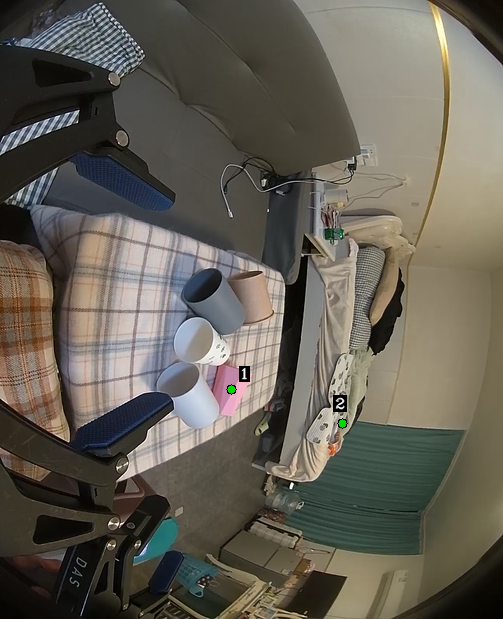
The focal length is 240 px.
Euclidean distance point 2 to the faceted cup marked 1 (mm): 1885
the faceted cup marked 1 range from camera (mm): 427
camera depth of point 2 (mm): 1771
